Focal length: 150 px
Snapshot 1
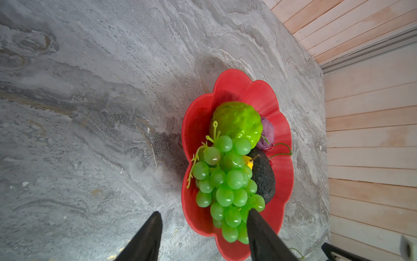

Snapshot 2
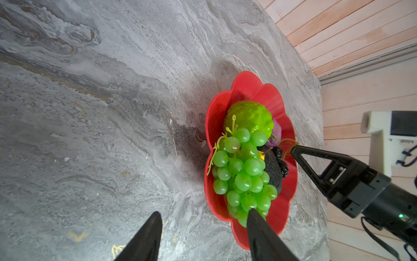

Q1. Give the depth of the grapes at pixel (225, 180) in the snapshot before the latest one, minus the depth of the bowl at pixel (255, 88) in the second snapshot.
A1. -101 millimetres

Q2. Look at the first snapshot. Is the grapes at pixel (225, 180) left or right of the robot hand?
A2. Right

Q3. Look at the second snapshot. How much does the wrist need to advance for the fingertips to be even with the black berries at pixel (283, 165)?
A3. 158 millimetres

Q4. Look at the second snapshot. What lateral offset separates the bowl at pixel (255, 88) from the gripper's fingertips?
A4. Right 92 millimetres

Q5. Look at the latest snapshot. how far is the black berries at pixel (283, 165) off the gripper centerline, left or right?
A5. Right 151 millimetres

